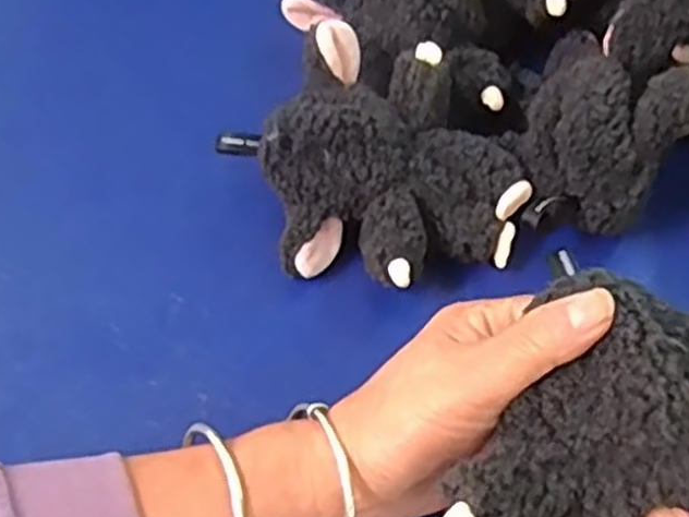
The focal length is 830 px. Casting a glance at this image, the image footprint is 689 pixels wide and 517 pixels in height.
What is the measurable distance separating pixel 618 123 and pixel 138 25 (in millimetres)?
309

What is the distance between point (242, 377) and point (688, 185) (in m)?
0.262

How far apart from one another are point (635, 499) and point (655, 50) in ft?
0.765

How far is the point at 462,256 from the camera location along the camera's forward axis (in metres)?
0.412

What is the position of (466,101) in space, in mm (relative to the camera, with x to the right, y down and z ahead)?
(67, -84, 447)

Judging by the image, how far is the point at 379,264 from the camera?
0.397 metres

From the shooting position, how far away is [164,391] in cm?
40.2

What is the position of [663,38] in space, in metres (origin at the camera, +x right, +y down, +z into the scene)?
(0.158, -0.108, 0.402)

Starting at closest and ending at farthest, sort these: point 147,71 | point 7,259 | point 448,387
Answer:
point 448,387, point 7,259, point 147,71

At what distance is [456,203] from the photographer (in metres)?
0.412

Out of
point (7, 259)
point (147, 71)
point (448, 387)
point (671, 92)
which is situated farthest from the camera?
point (147, 71)

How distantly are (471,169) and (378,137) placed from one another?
0.049m

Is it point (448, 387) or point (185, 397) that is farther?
point (185, 397)

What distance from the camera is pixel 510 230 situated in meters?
0.417

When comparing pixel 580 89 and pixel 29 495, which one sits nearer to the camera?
pixel 29 495

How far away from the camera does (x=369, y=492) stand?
30.8 cm

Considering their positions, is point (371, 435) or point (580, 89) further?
point (580, 89)

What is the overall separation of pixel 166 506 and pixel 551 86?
0.904 ft

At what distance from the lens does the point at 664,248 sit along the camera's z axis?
17.08 inches

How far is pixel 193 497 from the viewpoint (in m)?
0.311

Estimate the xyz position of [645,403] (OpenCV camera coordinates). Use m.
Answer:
(0.103, 0.049, 0.273)

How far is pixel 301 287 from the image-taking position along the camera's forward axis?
16.76 inches

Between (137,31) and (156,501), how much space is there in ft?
1.070
